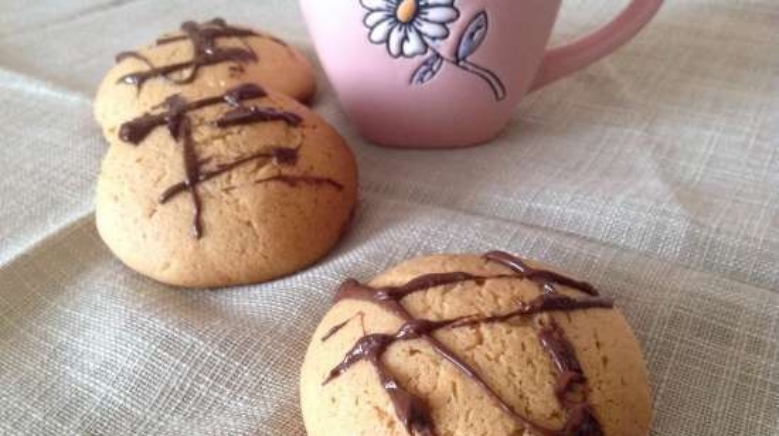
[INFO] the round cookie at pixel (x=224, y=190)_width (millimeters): 64
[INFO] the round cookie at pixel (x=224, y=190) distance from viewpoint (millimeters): 282
